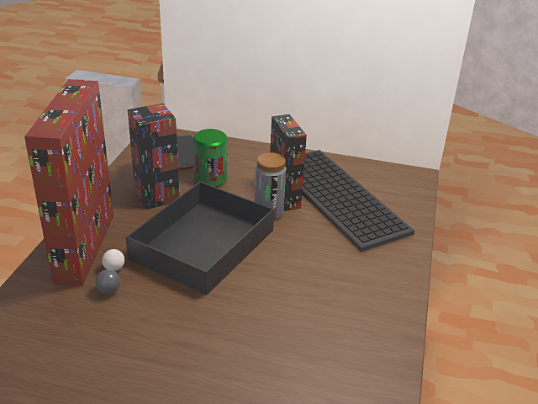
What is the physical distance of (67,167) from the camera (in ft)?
3.43

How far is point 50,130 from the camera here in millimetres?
1021

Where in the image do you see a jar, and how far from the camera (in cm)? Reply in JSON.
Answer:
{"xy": [271, 182], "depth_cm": 129.7}

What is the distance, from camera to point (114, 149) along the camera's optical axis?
2764mm

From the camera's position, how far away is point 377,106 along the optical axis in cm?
166.4

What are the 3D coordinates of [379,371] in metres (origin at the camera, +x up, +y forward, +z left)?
(-0.264, 1.031, -0.172)

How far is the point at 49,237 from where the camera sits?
1.11m

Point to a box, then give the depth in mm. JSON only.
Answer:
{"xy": [292, 154], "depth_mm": 1310}

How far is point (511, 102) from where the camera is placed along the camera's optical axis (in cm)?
328.6

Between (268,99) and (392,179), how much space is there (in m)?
0.42

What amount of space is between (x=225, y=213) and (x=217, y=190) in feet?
0.17

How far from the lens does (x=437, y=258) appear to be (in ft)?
7.95

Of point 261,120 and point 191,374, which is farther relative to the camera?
point 261,120

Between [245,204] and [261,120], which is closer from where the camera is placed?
[245,204]

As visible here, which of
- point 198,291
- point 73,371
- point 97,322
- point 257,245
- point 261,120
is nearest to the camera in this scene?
point 73,371

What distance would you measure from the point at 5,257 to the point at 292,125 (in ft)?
4.75

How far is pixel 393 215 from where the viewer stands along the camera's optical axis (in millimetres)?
1357

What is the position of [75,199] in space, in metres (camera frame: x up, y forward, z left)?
(0.003, 1.094, 0.320)

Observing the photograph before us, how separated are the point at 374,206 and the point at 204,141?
0.38 meters
